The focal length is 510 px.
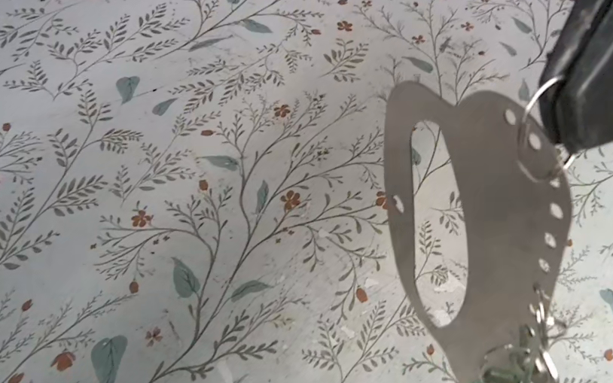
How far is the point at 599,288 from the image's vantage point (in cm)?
35.9

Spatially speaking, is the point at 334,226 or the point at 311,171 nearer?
the point at 334,226

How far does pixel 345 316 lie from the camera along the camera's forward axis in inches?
14.45

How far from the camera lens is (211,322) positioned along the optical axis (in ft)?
1.224

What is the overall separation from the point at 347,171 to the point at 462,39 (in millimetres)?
208

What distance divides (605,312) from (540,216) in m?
0.294

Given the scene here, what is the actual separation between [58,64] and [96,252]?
193 mm

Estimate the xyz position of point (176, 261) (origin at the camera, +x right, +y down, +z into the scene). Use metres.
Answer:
(-0.084, 0.044, 0.399)

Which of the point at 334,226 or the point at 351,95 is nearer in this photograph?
the point at 334,226

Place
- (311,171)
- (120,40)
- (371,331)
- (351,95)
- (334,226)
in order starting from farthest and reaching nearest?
(120,40)
(351,95)
(311,171)
(334,226)
(371,331)

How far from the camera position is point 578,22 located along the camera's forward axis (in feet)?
0.335

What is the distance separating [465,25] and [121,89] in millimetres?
342

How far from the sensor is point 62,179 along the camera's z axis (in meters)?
0.444

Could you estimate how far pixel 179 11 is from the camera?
0.548 meters

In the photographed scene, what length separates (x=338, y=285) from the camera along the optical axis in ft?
1.244

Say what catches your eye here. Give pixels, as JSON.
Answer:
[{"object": "thin split ring", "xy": [535, 120]}]

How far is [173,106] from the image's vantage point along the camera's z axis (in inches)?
18.86

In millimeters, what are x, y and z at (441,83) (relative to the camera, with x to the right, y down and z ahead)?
(135, -100, 483)
